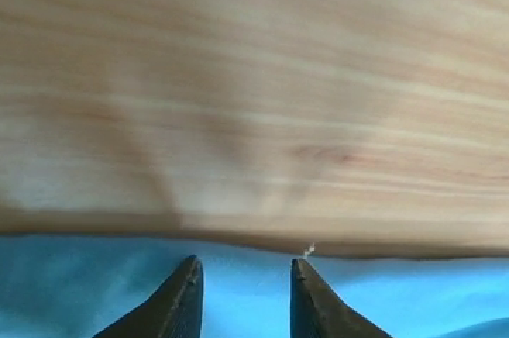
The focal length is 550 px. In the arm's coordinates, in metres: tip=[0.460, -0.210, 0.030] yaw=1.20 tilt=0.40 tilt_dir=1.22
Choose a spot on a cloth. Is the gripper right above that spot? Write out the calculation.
Cloth: pixel (3, 303)
Spot straight below the gripper: (224, 228)
Error right in the picture: about -0.059 m
Error up in the picture: about 0.014 m (measured in the arm's xy plane; from this camera angle, the point appears below the landing spot)
Picture right, in the arm's axes = (cos(yaw), sin(yaw)) = (cos(1.20), sin(1.20)) = (0.362, 0.932)
Picture up, in the arm's axes = (-sin(yaw), cos(yaw)) = (-0.932, 0.362)
Move = error right * picture right + error up * picture up = -0.059 * (0.362, 0.932) + 0.014 * (-0.932, 0.362) = (-0.034, -0.050) m
New position = tip + move = (0.460, -0.210) + (-0.034, -0.050) = (0.426, -0.260) m
Length of the move = sqrt((-0.034)^2 + (-0.050)^2) = 0.060 m
Lined up (within 0.02 m)? 0.060 >= 0.02, so no
